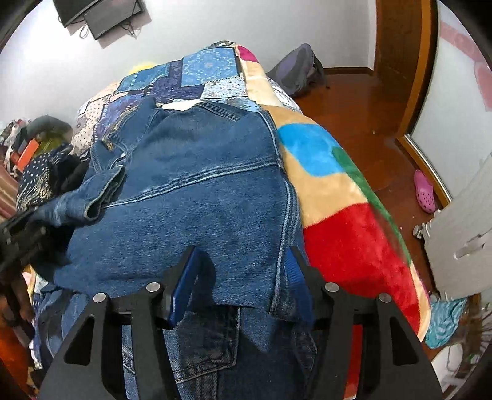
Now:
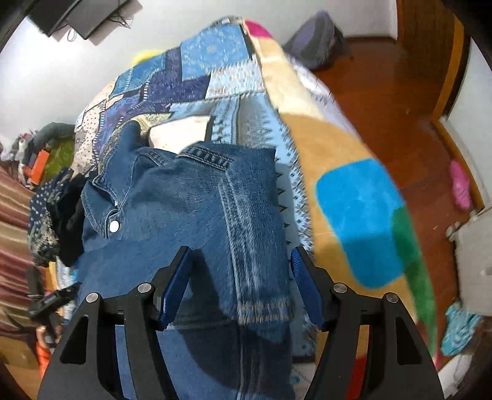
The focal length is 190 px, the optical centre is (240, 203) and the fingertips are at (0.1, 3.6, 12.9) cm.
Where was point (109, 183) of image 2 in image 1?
[121, 138]
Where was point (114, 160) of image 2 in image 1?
[131, 120]
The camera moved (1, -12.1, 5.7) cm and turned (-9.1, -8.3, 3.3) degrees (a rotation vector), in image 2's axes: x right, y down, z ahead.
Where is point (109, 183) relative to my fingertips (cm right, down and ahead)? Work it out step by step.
In image 1: (121, 138)
Lens distortion: too large to triangulate
Depth ≈ 22.7 cm
Right of the camera ≈ -19.1 cm
Down from the camera ≈ -3.0 cm
From the fingertips = (right, down, depth) − fingertips = (-19.1, -3.0, 22.7) − (0.1, 3.6, 12.9) = (-19.2, -6.6, 9.8) cm
Would the fingertips close on that exact spot? no
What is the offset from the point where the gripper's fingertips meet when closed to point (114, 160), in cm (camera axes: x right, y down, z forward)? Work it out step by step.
In image 1: (131, 120)
Lens distortion: too large to triangulate
Depth ≈ 20.9 cm
Right of the camera ≈ -16.9 cm
Down from the camera ≈ -5.8 cm
From the fingertips = (right, down, depth) − fingertips = (-16.9, -5.8, 20.9) − (0.1, 3.6, 12.9) = (-17.0, -9.4, 8.0) cm
Would the fingertips close on that exact spot? no
